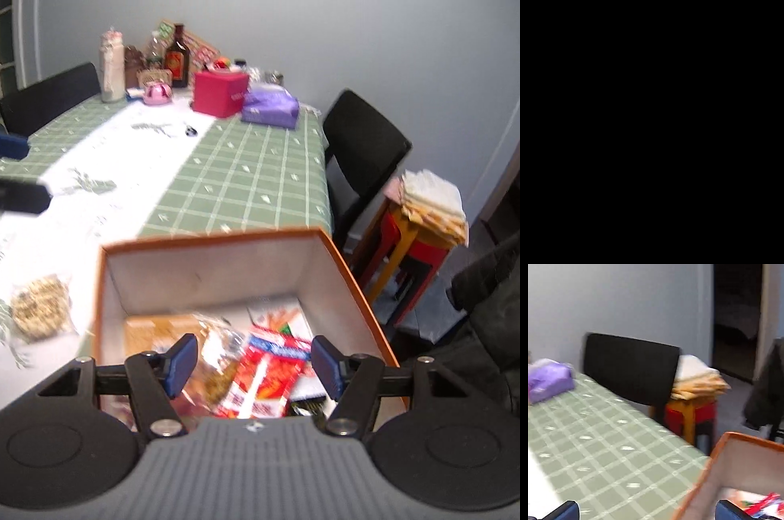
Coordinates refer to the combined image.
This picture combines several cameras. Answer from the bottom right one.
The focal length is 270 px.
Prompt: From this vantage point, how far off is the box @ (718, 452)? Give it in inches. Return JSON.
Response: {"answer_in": 13.9}

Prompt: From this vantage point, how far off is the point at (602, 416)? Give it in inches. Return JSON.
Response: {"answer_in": 26.2}

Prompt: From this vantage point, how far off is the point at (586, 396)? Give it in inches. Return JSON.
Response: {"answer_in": 30.4}

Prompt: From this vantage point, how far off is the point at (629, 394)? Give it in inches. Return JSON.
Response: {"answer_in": 34.0}

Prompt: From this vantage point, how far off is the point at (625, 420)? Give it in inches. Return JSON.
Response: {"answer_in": 25.3}

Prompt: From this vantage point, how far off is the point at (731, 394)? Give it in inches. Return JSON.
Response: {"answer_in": 96.4}

